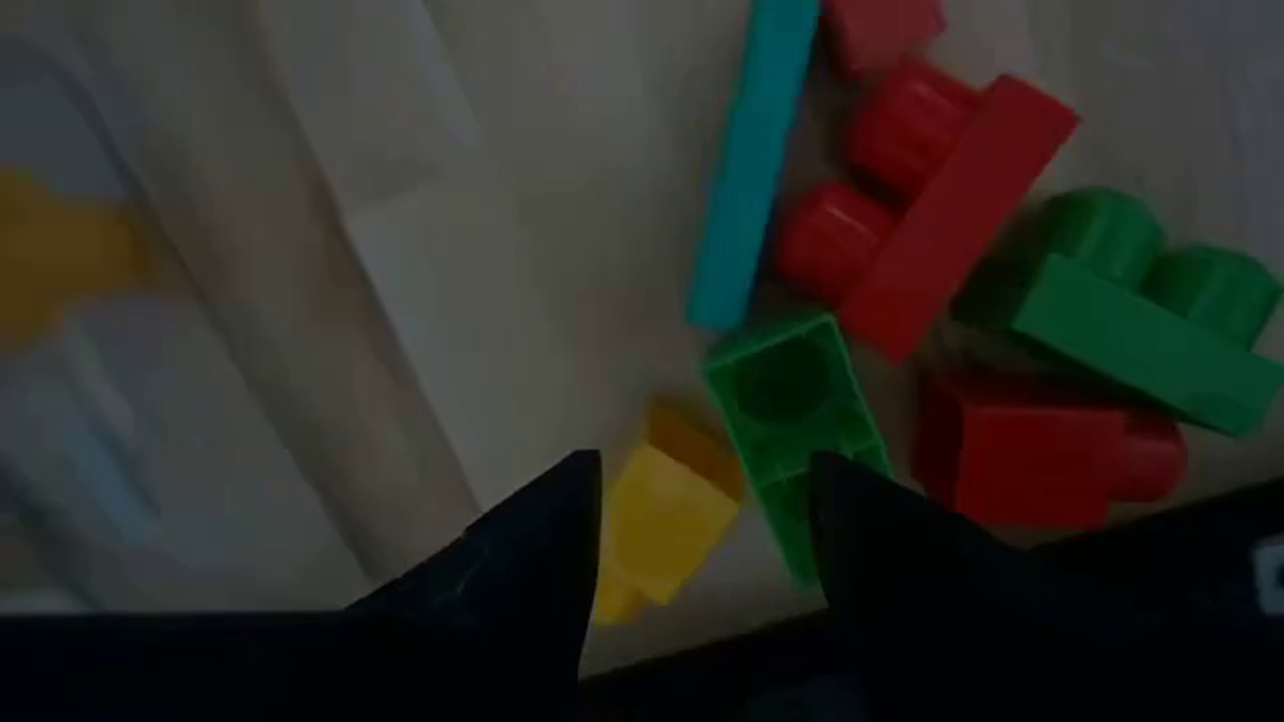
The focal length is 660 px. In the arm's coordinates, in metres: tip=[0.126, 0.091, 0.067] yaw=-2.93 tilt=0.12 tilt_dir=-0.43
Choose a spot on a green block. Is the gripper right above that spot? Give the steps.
Green block: pixel (789, 408)
Where the gripper would land: (711, 383)
Error right in the image ≈ 0.020 m
Error up in the image ≈ -0.011 m
Image right, in the arm's axes = (cos(yaw), sin(yaw)) = (cos(-2.93), sin(-2.93)) = (-0.978, -0.210)
Image up, in the arm's axes = (-sin(yaw), cos(yaw)) = (0.210, -0.978)
Move = error right * image right + error up * image up = 0.020 * (-0.978, -0.210) + (-0.011) * (0.210, -0.978) = (-0.022, 0.007) m
Goal = tip + move = (0.126, 0.091) + (-0.022, 0.007) = (0.104, 0.098) m
Distance to move = sqrt((-0.022)^2 + 0.007^2) = 0.023 m
Lined up (within 0.02 m)? 0.023 >= 0.02, so no
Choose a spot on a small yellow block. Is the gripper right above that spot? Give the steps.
Small yellow block: pixel (659, 512)
Where the gripper would land: (711, 383)
Error right in the image ≈ -0.013 m
Error up in the image ≈ -0.035 m
Image right, in the arm's axes = (cos(yaw), sin(yaw)) = (cos(-2.93), sin(-2.93)) = (-0.978, -0.210)
Image up, in the arm's axes = (-sin(yaw), cos(yaw)) = (0.210, -0.978)
Move = error right * image right + error up * image up = -0.013 * (-0.978, -0.210) + (-0.035) * (0.210, -0.978) = (0.005, 0.037) m
Goal = tip + move = (0.126, 0.091) + (0.005, 0.037) = (0.131, 0.128) m
Distance to move = sqrt(0.005^2 + 0.037^2) = 0.037 m
Lined up (within 0.02 m)? 0.037 >= 0.02, so no
